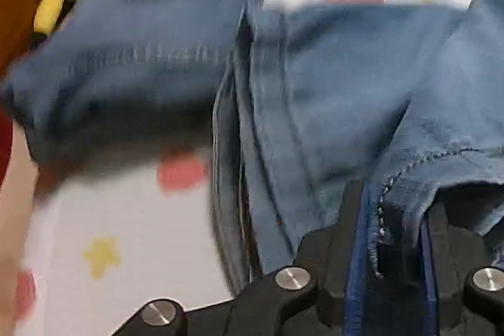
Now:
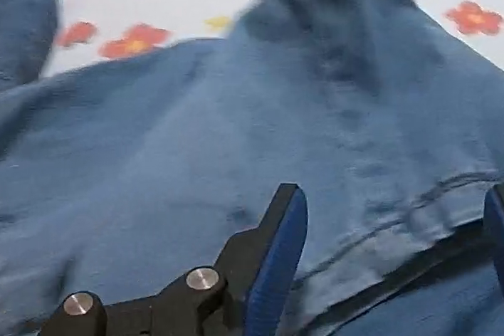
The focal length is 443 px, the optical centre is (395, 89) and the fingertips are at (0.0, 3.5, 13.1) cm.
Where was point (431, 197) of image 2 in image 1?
out of view
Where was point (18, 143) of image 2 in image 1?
[317, 42]
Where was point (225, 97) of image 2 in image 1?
[478, 41]
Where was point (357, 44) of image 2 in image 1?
out of view
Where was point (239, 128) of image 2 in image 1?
[492, 61]
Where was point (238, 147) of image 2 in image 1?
[493, 72]
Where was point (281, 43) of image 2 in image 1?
out of view
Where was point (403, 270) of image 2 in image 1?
out of view
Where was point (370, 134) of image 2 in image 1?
out of view
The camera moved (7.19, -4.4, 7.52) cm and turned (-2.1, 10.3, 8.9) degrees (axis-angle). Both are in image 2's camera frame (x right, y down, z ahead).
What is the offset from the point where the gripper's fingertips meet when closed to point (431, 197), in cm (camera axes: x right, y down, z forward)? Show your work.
Same point in image 1: out of view, so can't triangulate
Estimated depth ≈ 13.9 cm
Right of the camera = (x - centre x) · depth / focal length = (431 - 395) · 13.9 / 443 = 1.1 cm
Down from the camera = (y - centre y) · depth / focal length = (197 - 89) · 13.9 / 443 = 3.4 cm
From the fingertips = (right, down, depth) - fingertips = (1.1, 3.4, 13.9) - (0.0, 3.5, 13.1) = (1.1, -0.1, 0.8) cm
Between the fingers? maybe
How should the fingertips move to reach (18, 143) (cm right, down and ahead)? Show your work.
Same point in image 1: (317, 42)
Lens distortion: too large to triangulate
Estimated depth ≈ 13.2 cm
Right of the camera ≈ -15.6 cm
Down from the camera ≈ 2.2 cm
From the fingertips = (right, down, depth) - fingertips = (-15.6, 2.2, 13.2) - (0.0, 3.5, 13.1) = (-15.6, -1.3, 0.1) cm
Between the fingers? no
